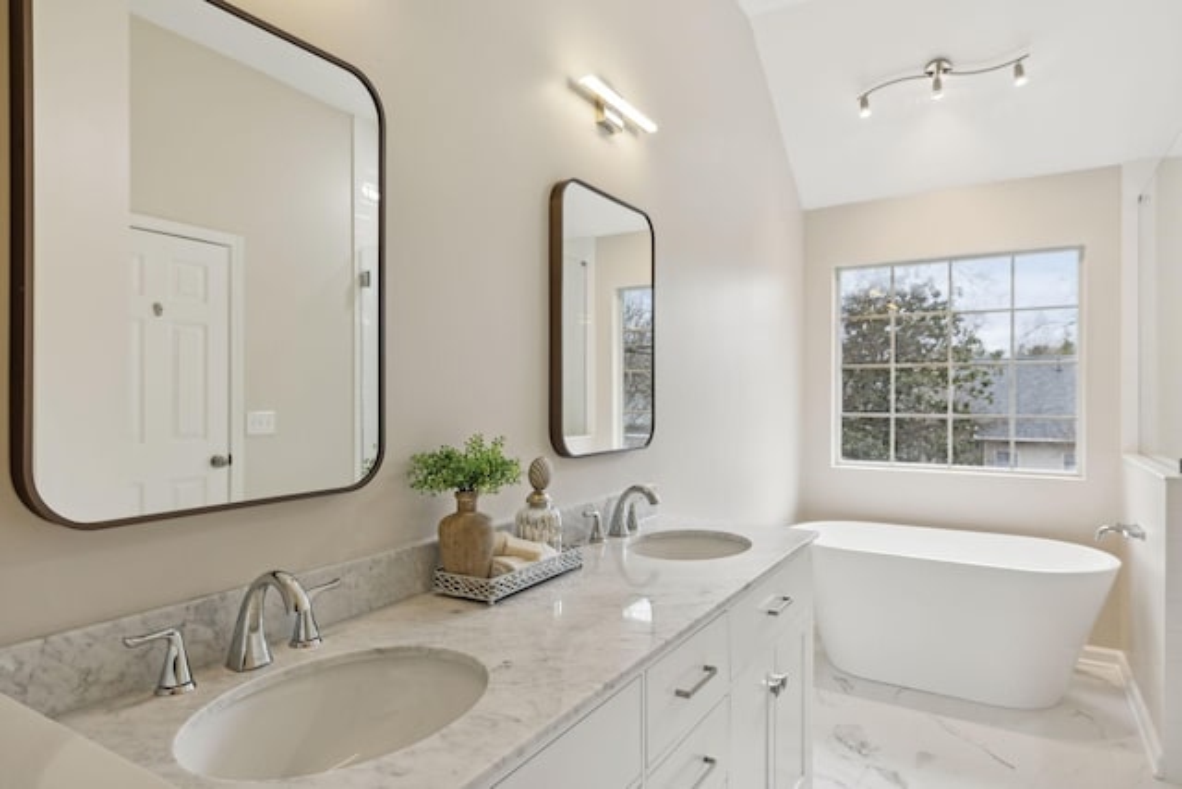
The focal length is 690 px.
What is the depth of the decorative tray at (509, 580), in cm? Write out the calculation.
Edge pixels: (432, 589), (582, 565)
Real size ≈ 30.9 cm
Apparent size = √((582 − 432)² + (589 − 565)²) = 152 px
Distance = focal length × real size ÷ apparent size = 690 × 30.9 ÷ 152 = 140.3 cm
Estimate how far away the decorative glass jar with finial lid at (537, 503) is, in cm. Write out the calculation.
Edge pixels: (538, 456), (538, 543)
Real size ≈ 20.7 cm
Apparent size = 543 − 456 = 87 px
Distance = focal length × real size ÷ apparent size = 690 × 20.7 ÷ 87 = 164.2 cm
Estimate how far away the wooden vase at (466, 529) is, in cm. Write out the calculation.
Edge pixels: (468, 490), (468, 576)
Real size ≈ 17.6 cm
Apparent size = 576 − 490 = 86 px
Distance = focal length × real size ÷ apparent size = 690 × 17.6 ÷ 86 = 141.2 cm
